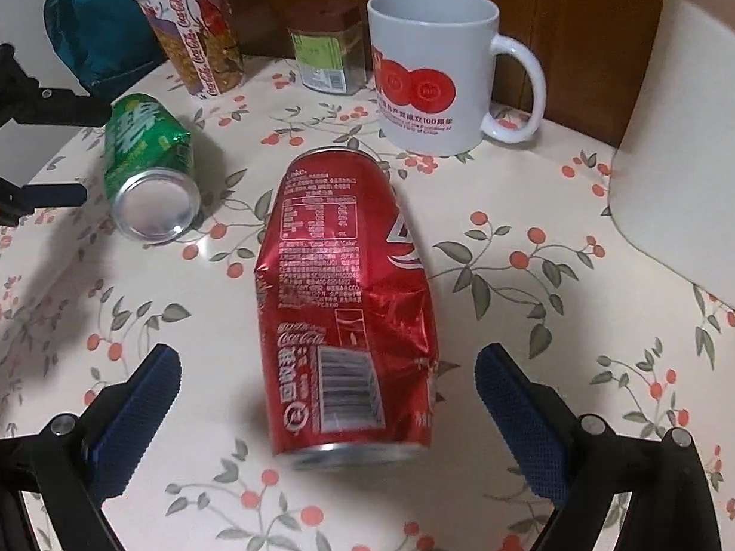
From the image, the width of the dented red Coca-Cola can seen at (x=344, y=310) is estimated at 7.7 centimetres.
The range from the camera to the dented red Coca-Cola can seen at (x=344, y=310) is 14.8 centimetres.
